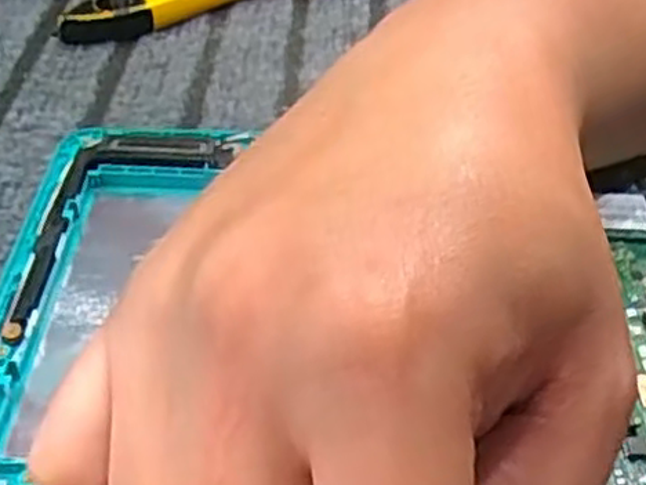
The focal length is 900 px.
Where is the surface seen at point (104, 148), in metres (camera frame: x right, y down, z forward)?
(-0.073, -0.031, 0.302)

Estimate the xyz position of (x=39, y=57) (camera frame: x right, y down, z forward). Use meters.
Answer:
(-0.114, -0.075, 0.366)

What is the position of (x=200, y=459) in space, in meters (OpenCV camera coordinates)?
(-0.019, 0.034, 0.147)

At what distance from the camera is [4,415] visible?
0.23 meters

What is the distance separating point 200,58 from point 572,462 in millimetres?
255

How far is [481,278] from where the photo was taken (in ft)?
0.48

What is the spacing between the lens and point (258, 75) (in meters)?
0.36

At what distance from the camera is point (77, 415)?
17.7cm

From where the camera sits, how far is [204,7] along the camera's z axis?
39.1 cm

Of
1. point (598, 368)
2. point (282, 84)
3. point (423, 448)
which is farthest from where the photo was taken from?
point (282, 84)

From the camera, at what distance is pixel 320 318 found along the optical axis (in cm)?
13.8

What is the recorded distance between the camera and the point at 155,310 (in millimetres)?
168

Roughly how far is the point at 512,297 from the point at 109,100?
9.32 inches

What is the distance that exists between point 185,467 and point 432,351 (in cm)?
4.5

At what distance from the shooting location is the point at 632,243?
277mm

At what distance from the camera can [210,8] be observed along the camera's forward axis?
15.46 inches

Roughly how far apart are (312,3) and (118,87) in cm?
10.3

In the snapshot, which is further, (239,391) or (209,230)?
(209,230)

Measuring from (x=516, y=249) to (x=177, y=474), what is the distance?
6.7cm

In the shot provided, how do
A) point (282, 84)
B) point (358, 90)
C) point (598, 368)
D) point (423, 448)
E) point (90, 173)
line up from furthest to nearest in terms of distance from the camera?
point (282, 84) > point (90, 173) > point (358, 90) > point (598, 368) > point (423, 448)

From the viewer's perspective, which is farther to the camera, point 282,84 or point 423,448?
point 282,84

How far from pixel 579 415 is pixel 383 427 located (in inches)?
1.87
